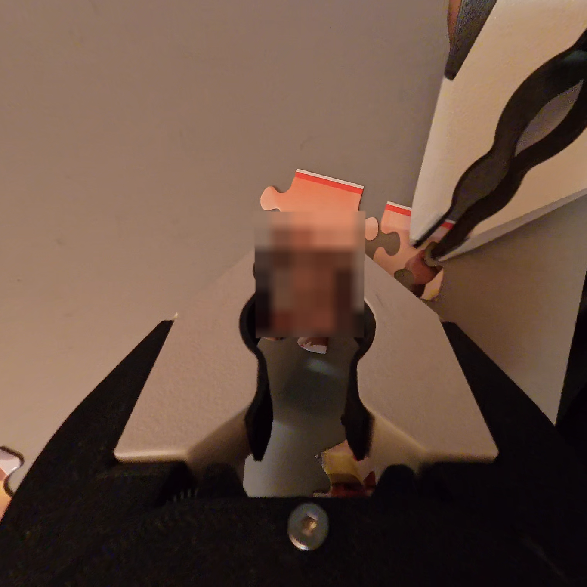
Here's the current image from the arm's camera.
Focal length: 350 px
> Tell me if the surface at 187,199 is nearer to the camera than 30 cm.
yes
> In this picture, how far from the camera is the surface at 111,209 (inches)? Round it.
The camera is 6 in from the surface at 111,209.
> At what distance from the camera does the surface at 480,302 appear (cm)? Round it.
The camera is 15 cm from the surface at 480,302.
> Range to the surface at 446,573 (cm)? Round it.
Roughly 4 cm from the viewpoint.
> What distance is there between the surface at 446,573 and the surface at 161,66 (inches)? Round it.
Straight line: 8 in.
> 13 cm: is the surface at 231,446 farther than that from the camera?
no
